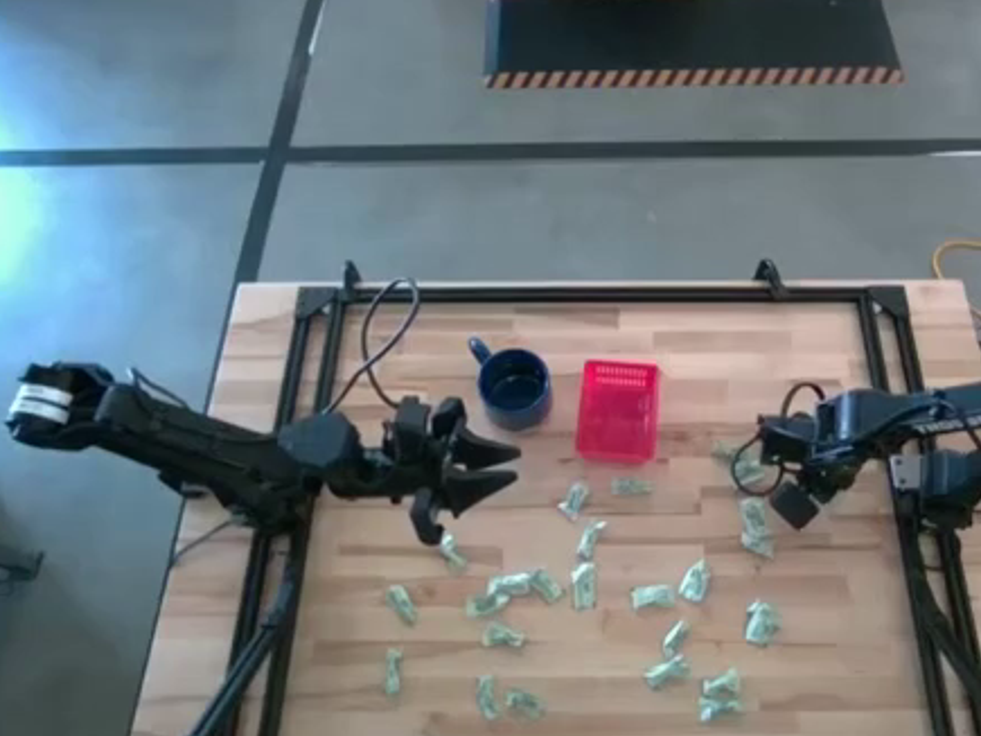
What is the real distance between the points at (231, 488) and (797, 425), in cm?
69.4
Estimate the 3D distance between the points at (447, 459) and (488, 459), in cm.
4.5
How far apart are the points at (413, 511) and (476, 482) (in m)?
0.08
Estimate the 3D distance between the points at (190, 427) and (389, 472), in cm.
20.5
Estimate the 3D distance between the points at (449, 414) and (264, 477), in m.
0.21
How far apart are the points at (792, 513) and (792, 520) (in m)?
0.009
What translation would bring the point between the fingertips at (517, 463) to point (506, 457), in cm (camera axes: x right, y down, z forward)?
-1.4, -0.6, 1.6
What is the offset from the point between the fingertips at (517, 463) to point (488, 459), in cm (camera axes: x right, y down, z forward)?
-3.5, -0.3, 2.4
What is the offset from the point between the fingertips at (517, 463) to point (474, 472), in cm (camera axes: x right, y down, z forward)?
-4.4, 0.8, -2.2
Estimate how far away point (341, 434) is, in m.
0.71
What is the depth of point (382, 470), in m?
0.77
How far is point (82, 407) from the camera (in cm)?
73.8
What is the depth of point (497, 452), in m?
0.80
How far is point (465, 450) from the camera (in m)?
0.81
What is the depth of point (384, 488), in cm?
77.8
